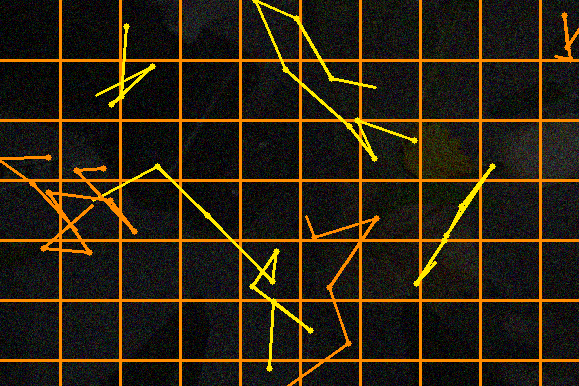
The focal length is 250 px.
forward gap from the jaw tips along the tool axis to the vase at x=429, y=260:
0.120m.
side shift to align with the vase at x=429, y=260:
0.118m to the right.
